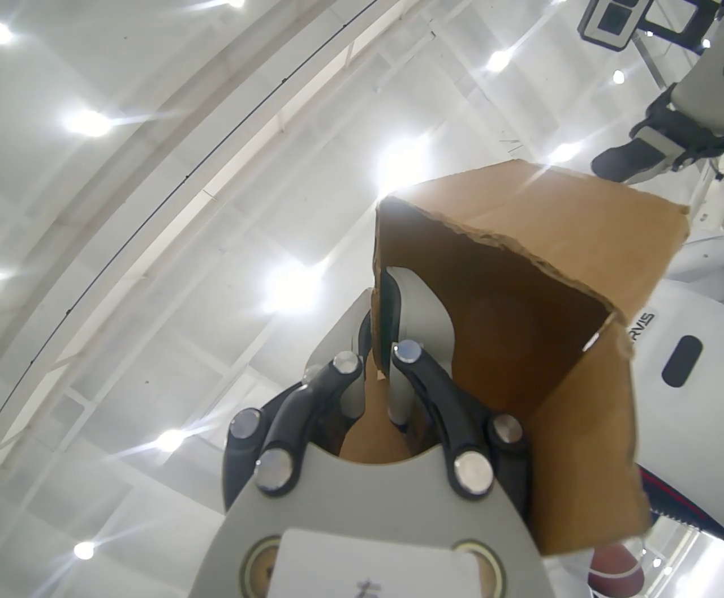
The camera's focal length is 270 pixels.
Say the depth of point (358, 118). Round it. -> 334 centimeters
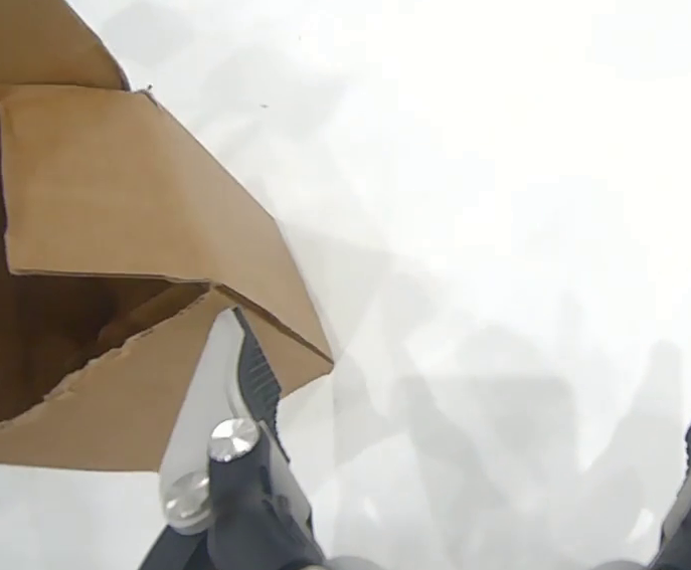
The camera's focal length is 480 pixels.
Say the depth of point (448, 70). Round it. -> 23 centimeters
